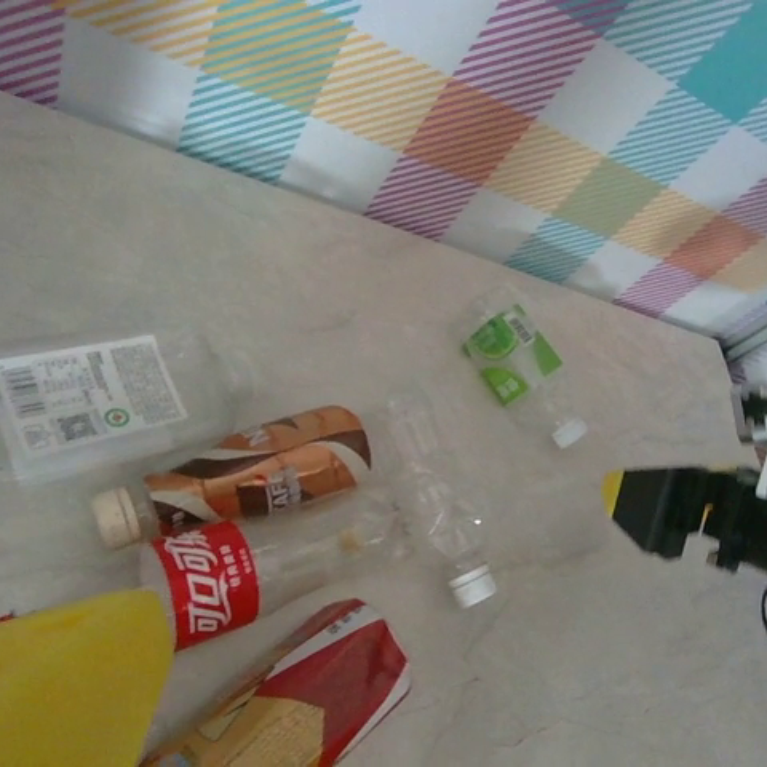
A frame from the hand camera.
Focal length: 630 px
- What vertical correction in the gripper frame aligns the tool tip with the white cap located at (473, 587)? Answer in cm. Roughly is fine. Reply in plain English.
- The TCP, moving up or down in the gripper frame to center on the white cap located at (473, 587), needs to go 25 cm down.
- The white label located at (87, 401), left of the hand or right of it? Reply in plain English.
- Left, no doubt.
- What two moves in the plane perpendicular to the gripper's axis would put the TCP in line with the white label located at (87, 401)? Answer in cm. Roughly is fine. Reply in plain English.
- You'd move 22 cm to the left and 9 cm down.
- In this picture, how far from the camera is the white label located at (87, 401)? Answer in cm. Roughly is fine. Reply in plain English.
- Close to 35 cm.
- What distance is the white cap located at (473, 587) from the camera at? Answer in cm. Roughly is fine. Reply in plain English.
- Maybe 44 cm.
